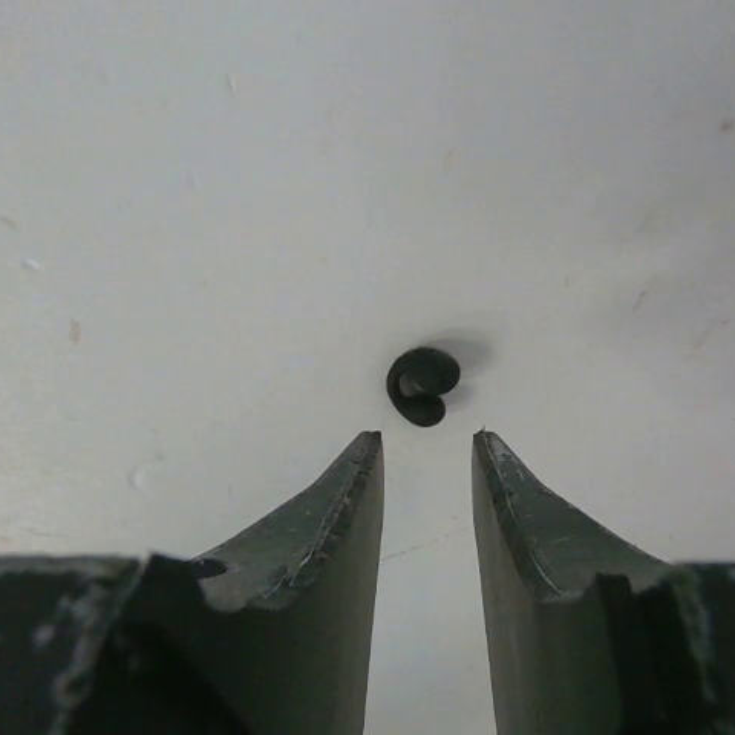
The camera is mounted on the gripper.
Q1. Quick one: is the black earbud under 30 mm wide?
A1. Yes.

